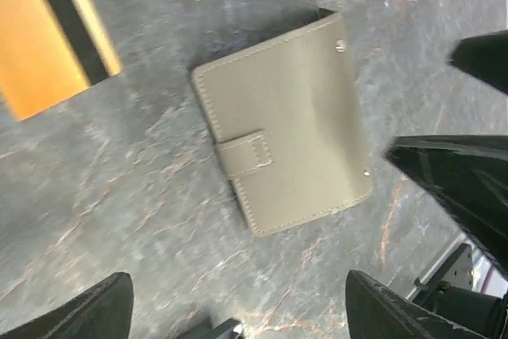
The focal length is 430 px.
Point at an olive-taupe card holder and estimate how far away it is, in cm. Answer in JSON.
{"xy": [275, 91], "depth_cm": 22.8}
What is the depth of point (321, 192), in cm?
25.3
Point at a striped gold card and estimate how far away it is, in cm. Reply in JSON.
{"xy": [31, 27], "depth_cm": 17.3}
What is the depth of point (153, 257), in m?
0.23
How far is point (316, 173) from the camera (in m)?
0.25
